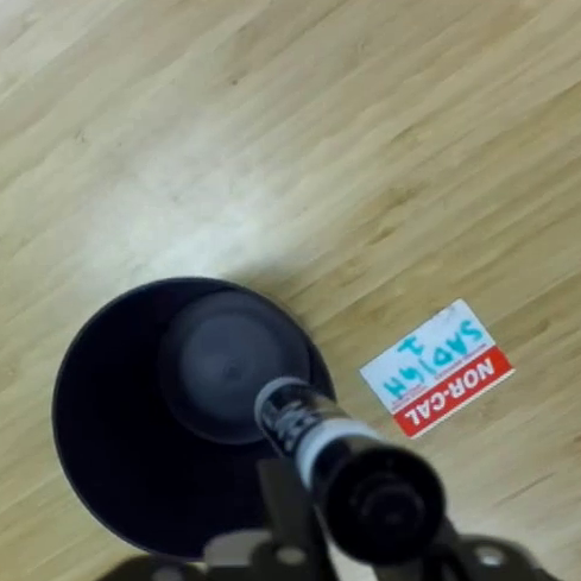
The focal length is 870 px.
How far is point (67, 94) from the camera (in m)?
0.362
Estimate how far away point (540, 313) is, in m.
0.353
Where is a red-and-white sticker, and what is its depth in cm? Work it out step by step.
Position in the image: (440, 370)
Edges: (385, 407), (488, 333)
Size in pixels = √((488 - 385)² + (407 - 333)²) = 127 px
Real size ≈ 5.1 cm
Depth = focal length · real size / size in pixels = 870 · 5.1 / 127 = 34.9 cm
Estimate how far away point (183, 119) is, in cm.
35.7
